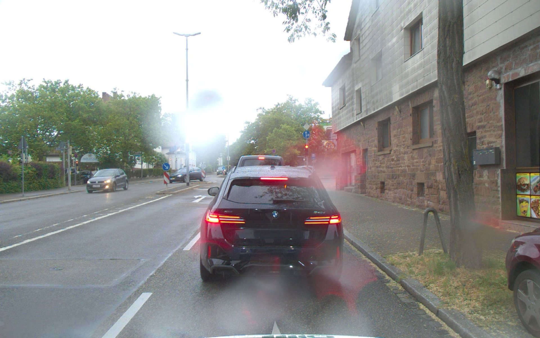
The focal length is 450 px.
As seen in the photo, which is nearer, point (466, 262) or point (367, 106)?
point (466, 262)

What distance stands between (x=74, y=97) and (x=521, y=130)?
53.5 metres

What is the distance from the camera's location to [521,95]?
32.0 ft

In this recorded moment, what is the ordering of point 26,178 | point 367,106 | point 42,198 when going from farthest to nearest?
point 26,178 → point 42,198 → point 367,106

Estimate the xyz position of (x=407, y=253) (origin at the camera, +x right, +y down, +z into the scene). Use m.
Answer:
(2.20, 1.38, 7.50)

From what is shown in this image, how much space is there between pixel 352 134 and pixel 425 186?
9323 millimetres

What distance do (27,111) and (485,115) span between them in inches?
1978

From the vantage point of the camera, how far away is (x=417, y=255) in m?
7.22

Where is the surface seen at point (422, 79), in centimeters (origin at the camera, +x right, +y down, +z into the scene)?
(447, -249, 1368)

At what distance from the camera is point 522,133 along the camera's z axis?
968 centimetres

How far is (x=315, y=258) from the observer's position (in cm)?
521

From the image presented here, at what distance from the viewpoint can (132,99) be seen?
5540 cm

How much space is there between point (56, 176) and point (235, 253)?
32.1 metres

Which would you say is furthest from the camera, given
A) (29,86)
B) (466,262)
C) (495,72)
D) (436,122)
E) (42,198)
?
(29,86)

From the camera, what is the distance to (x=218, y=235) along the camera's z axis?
207 inches

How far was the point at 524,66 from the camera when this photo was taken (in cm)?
918

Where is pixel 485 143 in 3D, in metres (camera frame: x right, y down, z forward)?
(4.98, -0.50, 10.71)

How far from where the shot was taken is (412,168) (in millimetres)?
15319

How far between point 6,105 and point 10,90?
8.77ft

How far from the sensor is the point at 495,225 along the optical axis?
10.0 m

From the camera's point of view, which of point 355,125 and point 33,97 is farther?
point 33,97

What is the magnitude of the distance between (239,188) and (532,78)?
720cm

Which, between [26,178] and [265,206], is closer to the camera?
[265,206]
